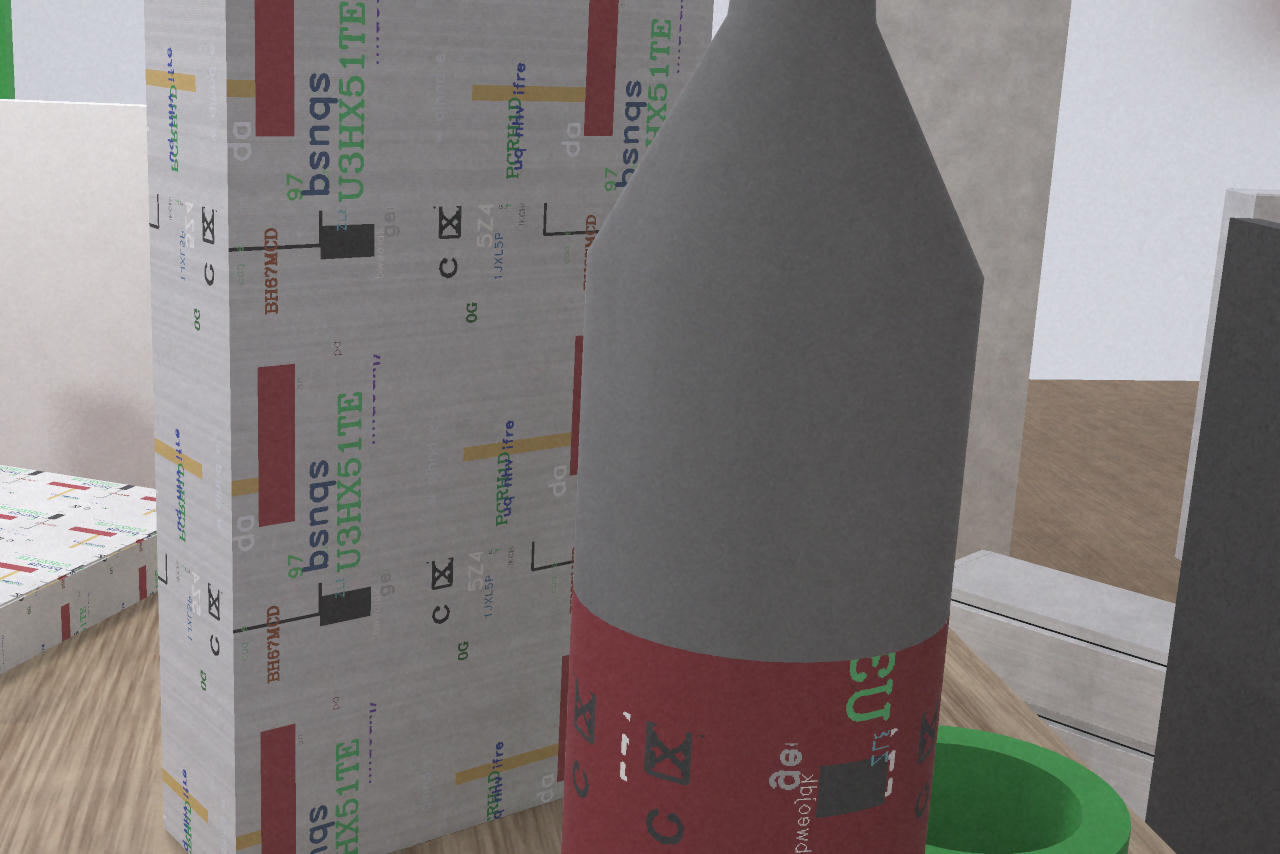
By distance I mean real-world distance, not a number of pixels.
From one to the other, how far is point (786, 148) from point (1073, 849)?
26.4 cm

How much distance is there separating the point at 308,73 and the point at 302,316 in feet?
0.24

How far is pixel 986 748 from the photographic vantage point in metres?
0.55

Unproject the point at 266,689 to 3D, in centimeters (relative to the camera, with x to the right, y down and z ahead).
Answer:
(-11.8, 8.3, 50.6)

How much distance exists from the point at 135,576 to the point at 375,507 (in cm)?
29.9

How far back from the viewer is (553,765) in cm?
59.0

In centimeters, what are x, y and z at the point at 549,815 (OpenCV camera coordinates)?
(-3.3, 14.2, 58.5)

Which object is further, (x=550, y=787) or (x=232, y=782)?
(x=550, y=787)

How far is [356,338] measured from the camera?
1.634 ft

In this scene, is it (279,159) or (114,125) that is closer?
(279,159)

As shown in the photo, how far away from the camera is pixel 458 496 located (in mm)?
536

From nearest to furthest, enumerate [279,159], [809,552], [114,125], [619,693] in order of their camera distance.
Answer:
1. [809,552]
2. [619,693]
3. [279,159]
4. [114,125]

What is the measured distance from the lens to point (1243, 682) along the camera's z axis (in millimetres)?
1006

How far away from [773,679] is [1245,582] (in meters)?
0.76

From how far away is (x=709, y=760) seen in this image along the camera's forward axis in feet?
1.11

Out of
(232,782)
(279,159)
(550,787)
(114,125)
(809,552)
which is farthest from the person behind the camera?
(114,125)

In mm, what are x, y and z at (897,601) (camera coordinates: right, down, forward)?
(55, 37, 338)

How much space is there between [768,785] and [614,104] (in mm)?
276

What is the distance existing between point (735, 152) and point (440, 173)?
0.655 ft

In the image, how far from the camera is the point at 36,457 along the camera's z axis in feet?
3.93

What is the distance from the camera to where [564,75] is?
1.723 feet

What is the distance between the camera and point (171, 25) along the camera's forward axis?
1.568 ft

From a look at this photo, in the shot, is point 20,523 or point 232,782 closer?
point 232,782
